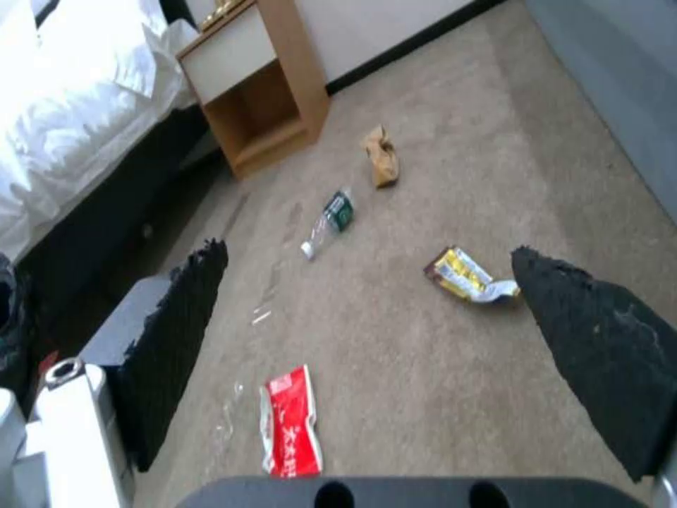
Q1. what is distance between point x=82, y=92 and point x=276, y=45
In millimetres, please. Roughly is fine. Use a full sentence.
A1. In the real scene, point x=82, y=92 and point x=276, y=45 are separated by 606 millimeters, point to point.

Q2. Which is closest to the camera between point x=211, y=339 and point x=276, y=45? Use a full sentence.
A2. Measured from the camera, the closer of point x=211, y=339 and point x=276, y=45 is point x=211, y=339.

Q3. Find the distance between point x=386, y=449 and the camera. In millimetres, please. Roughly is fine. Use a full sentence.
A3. From where the picture was taken, point x=386, y=449 is about 481 millimeters away.

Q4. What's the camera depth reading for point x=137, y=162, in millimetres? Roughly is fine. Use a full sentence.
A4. Looking through the camera, point x=137, y=162 is about 1171 millimeters away.

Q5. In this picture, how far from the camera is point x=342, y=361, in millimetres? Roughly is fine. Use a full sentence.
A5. From where the picture was taken, point x=342, y=361 is about 615 millimeters away.

